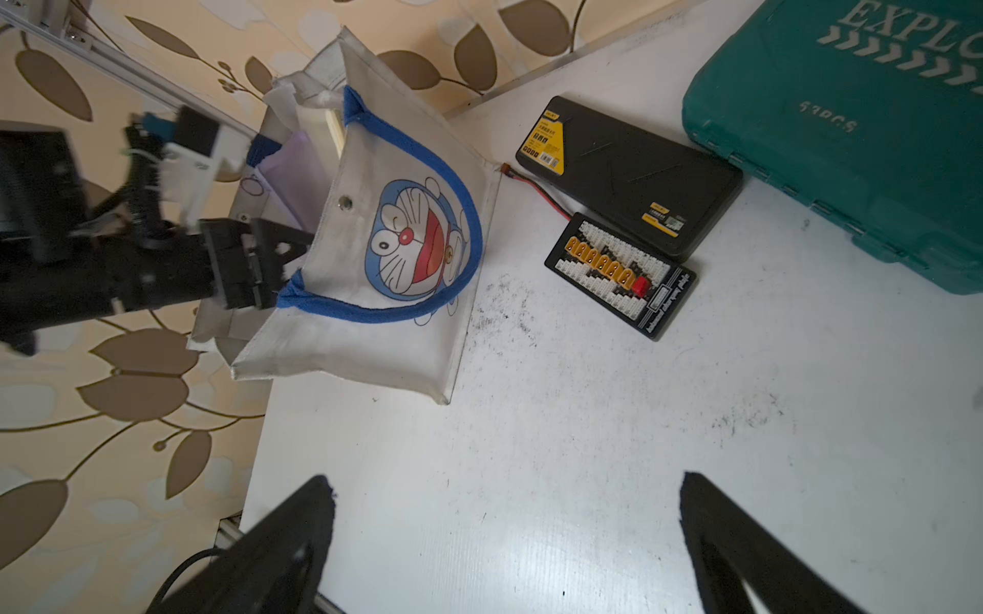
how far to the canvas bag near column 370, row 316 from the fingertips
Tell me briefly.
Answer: Around 239 mm to the canvas bag.
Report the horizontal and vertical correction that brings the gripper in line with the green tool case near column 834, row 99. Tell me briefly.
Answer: 236 mm to the right and 99 mm up, roughly.
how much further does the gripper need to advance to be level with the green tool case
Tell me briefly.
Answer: 218 mm more.
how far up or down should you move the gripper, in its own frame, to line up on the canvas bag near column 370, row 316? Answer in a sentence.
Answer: In the end effector's frame, the vertical correction needed to align with the canvas bag near column 370, row 316 is 58 mm down.
